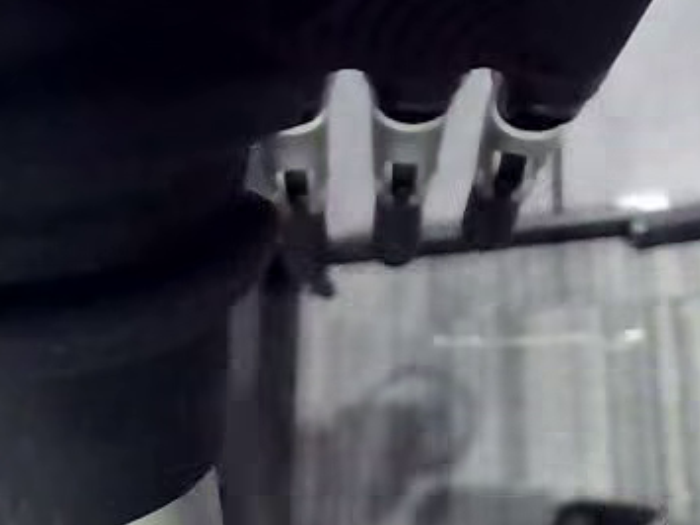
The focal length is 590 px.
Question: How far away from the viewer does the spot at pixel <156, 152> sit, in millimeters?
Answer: 50 mm.

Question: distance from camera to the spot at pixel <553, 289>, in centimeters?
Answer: 57.0 cm.

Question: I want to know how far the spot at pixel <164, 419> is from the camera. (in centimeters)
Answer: 6.5 cm.

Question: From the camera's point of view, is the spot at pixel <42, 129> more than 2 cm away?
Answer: Yes.

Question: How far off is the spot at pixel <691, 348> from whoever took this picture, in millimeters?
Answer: 509 mm.

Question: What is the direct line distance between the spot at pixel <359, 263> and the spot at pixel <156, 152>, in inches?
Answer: 23.7 in.

